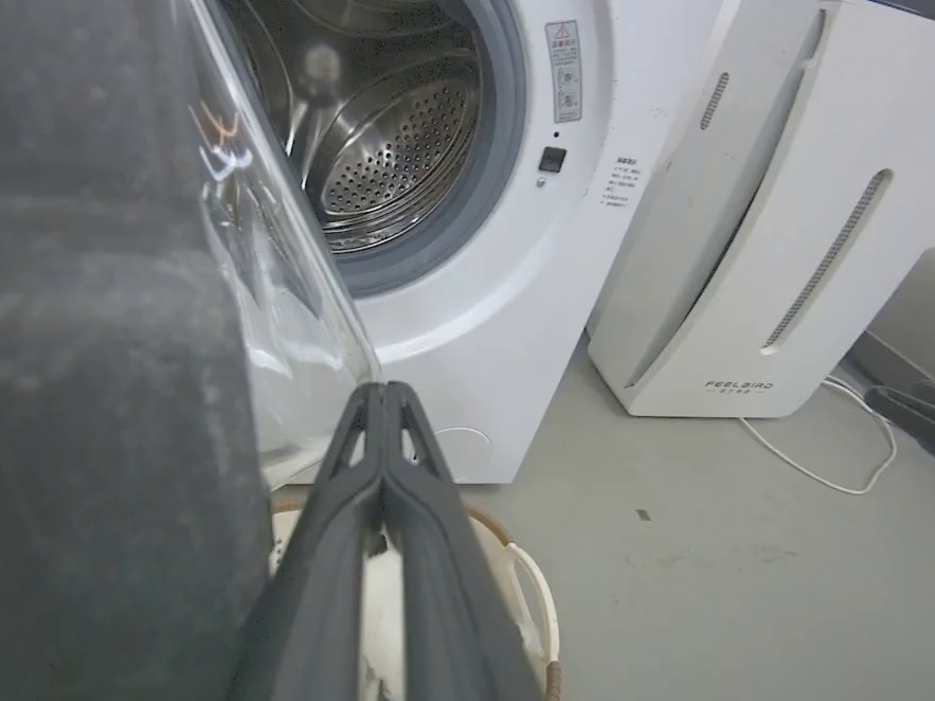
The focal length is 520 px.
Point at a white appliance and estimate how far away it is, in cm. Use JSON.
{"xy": [780, 212], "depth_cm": 69.9}
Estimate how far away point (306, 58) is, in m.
0.723
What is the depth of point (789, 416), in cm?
105.2
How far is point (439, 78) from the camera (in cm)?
75.4
